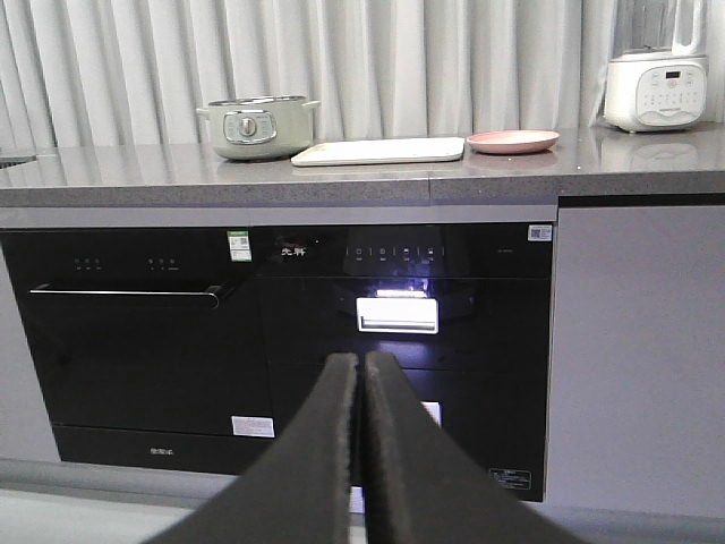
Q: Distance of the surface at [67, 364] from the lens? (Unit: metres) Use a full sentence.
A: The distance from the camera to the surface at [67, 364] comes out to 1.36 m.
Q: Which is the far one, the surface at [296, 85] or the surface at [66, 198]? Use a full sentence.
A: Between the surface at [66, 198] and the surface at [296, 85], the one that lies farther from the camera is the surface at [296, 85].
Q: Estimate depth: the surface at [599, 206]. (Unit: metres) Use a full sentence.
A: From the viewpoint of this photo, the surface at [599, 206] is 1.00 m away.
